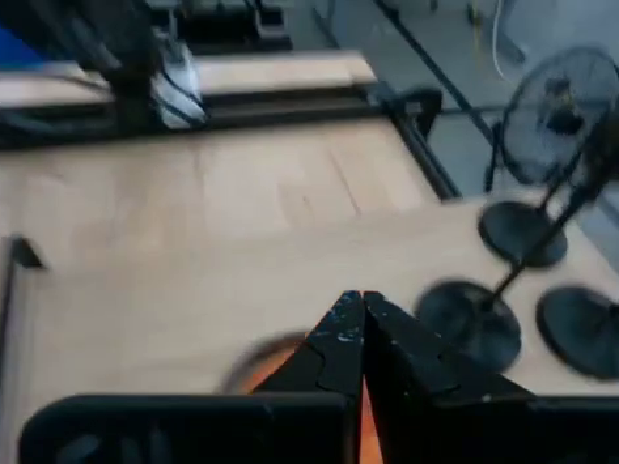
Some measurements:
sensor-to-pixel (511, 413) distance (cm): 4
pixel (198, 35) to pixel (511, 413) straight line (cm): 230
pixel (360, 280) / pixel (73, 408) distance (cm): 26
